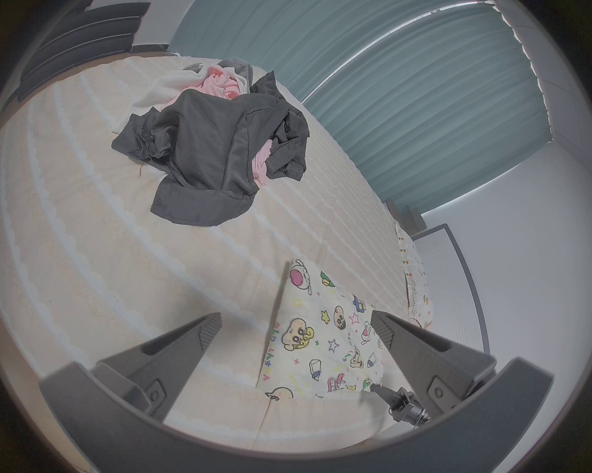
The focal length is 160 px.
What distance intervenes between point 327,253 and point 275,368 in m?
0.27

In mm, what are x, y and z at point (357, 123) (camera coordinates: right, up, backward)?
(520, 945, -1117)

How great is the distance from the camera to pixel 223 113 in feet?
0.58

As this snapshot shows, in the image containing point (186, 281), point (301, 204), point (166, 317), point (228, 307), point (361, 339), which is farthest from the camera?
point (301, 204)

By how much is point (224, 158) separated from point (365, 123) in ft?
4.57

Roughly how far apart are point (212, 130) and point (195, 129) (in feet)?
0.08

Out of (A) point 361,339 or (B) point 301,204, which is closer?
(A) point 361,339

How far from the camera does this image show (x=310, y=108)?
111.9 centimetres

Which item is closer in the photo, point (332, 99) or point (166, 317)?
point (166, 317)

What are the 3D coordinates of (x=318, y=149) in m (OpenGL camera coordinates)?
(0.104, 0.394, -0.666)

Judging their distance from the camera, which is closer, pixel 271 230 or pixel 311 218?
pixel 271 230

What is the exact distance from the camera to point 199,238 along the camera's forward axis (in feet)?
0.65

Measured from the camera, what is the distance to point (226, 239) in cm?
22.4

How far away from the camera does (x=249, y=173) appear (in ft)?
0.87

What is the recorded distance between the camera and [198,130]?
16.5 centimetres

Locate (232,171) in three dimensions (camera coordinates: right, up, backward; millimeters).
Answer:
(-95, 100, -224)

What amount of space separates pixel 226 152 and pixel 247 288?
204 millimetres

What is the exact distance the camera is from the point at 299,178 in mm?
429

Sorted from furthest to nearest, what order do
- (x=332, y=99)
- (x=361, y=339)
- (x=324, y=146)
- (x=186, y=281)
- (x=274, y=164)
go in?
(x=332, y=99), (x=324, y=146), (x=274, y=164), (x=361, y=339), (x=186, y=281)

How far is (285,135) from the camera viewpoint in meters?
0.33

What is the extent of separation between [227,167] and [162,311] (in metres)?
0.21

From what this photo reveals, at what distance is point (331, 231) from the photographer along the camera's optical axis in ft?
1.43

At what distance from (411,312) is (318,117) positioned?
5.111 ft
